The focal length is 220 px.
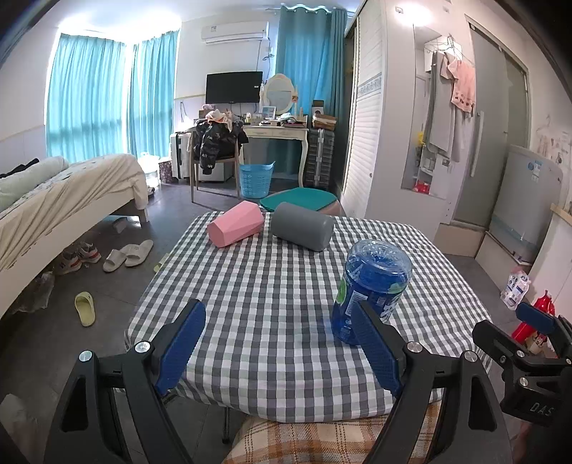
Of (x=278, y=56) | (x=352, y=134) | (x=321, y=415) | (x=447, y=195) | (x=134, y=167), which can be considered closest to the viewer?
(x=321, y=415)

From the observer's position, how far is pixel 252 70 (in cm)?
212.7

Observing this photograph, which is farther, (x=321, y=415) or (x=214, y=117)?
(x=214, y=117)

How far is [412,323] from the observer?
0.255 metres

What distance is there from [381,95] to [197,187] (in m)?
2.058

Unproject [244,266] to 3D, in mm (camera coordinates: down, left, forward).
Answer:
(35, 56, 356)

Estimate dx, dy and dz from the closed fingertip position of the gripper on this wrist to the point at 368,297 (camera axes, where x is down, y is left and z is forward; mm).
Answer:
(16, -85, 62)

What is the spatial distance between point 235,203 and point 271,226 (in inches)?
66.24

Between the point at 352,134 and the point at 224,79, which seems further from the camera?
the point at 224,79

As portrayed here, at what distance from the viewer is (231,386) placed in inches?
7.37

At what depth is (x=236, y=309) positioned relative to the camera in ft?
0.901

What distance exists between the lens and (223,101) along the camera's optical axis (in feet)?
7.618

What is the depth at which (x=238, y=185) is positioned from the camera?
203.2cm

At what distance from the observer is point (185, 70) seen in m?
2.166

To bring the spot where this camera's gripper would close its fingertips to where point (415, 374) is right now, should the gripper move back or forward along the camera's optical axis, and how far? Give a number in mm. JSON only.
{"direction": "back", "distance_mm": 76}

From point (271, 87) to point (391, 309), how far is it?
277.6cm

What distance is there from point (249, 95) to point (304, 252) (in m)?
2.676

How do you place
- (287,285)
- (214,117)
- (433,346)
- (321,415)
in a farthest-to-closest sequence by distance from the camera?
(214,117)
(287,285)
(433,346)
(321,415)

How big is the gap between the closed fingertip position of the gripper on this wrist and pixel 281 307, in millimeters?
160

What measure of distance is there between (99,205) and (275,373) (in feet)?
4.800

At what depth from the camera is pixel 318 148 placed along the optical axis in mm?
2197

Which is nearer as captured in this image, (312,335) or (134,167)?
(312,335)

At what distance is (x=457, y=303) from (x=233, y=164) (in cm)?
272.4

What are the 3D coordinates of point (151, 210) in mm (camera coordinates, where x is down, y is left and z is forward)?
(-328, 1208, 1839)

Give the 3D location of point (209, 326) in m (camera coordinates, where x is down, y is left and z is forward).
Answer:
(0.100, 0.084, 0.246)

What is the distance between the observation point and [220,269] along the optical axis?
34.3 cm

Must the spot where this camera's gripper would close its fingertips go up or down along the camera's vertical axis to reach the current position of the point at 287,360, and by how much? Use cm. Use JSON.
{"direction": "down", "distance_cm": 9.0}
